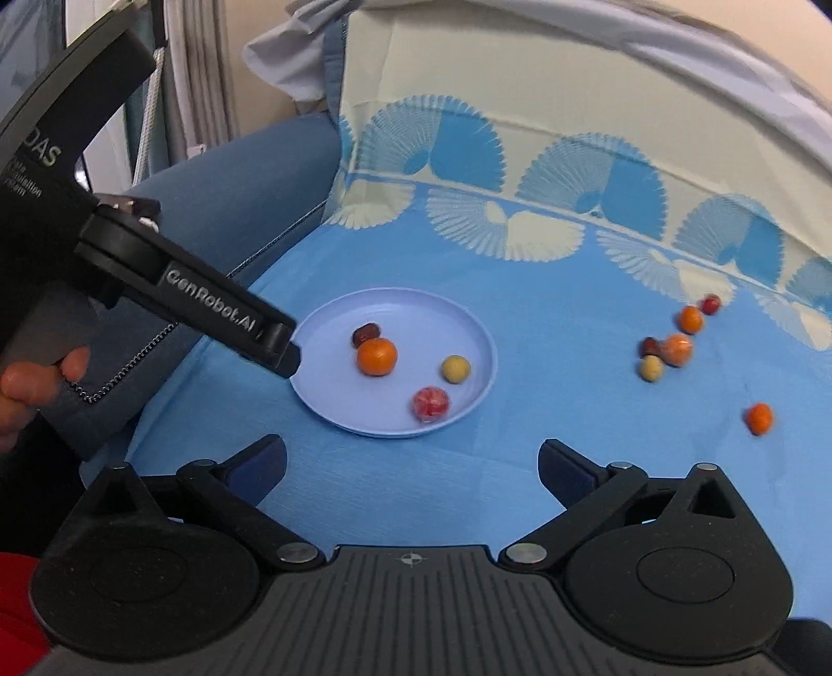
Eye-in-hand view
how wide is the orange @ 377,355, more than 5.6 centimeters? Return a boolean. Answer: False
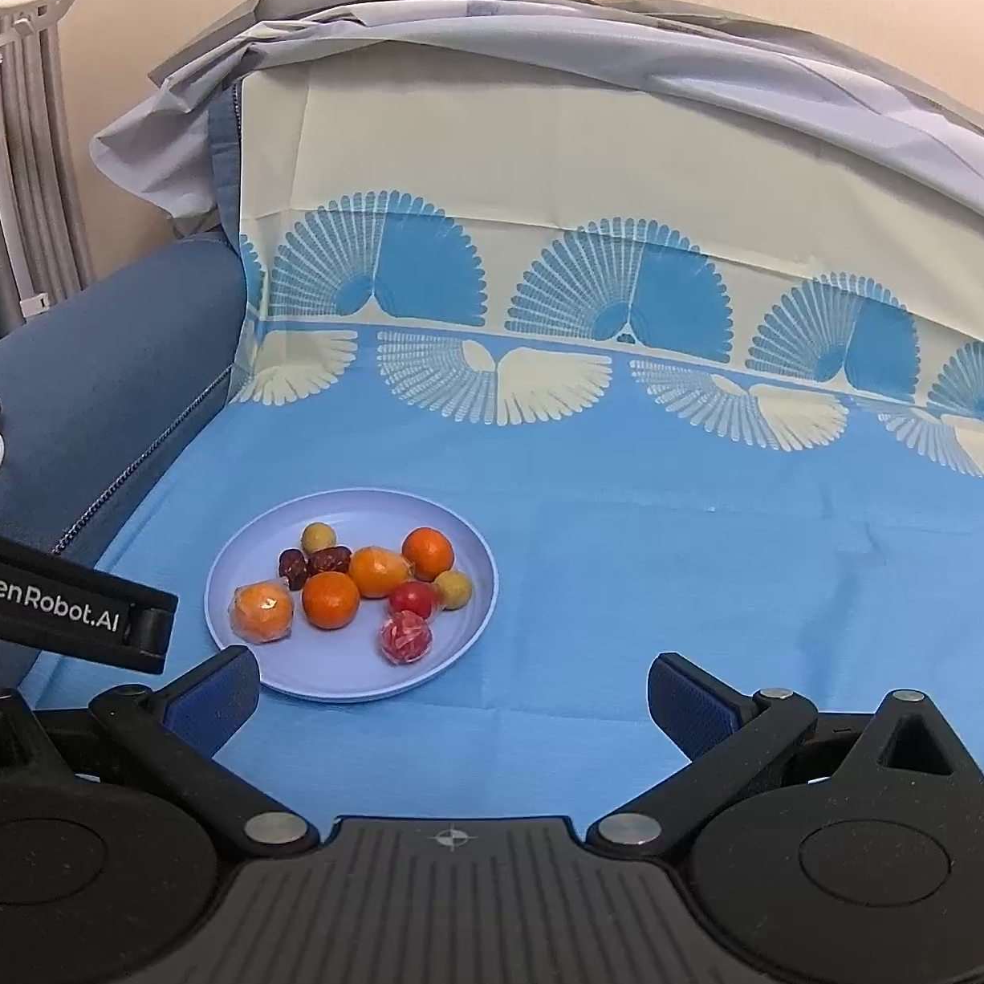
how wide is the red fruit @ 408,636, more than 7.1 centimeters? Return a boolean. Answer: False
